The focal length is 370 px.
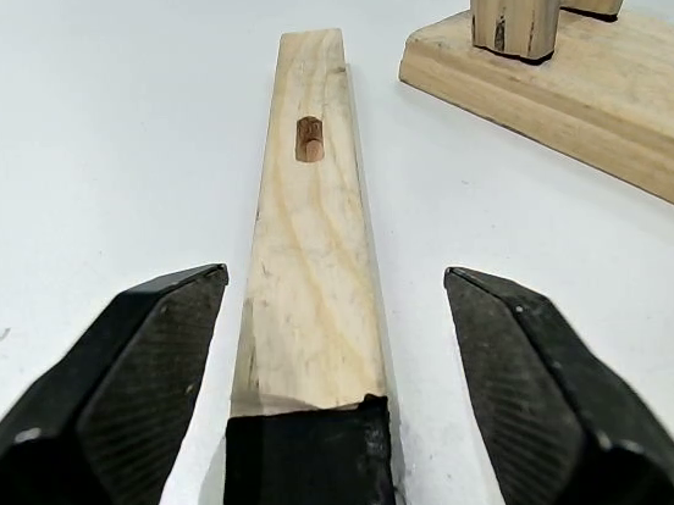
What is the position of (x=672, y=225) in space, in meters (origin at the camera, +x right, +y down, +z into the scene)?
(0.140, -0.011, 0.151)

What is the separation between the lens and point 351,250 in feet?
0.365

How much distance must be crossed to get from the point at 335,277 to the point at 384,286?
3.5 centimetres

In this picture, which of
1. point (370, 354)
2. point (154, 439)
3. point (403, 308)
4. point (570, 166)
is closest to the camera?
point (154, 439)

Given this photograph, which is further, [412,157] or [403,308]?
[412,157]

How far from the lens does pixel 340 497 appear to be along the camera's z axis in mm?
73

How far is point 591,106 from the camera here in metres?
0.162

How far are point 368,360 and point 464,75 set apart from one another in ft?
0.559

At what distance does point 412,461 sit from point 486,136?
0.160m

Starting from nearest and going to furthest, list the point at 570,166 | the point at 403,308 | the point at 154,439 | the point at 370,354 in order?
1. the point at 154,439
2. the point at 370,354
3. the point at 403,308
4. the point at 570,166

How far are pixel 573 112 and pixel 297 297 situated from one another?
156 millimetres

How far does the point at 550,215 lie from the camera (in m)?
0.154

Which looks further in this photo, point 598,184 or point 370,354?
point 598,184

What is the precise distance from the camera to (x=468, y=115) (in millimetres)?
202

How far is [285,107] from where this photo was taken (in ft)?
0.524

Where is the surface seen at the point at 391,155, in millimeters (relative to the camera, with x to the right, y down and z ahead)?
(26, -47, 178)

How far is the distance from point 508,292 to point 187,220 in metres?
0.129

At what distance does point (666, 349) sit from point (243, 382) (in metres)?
0.131

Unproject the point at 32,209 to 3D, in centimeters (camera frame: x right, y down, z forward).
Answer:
(-12.7, -1.8, 15.8)

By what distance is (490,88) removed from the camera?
19.0cm

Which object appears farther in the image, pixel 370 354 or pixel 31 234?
pixel 31 234

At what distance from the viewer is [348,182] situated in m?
0.129

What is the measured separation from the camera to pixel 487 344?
7.5cm
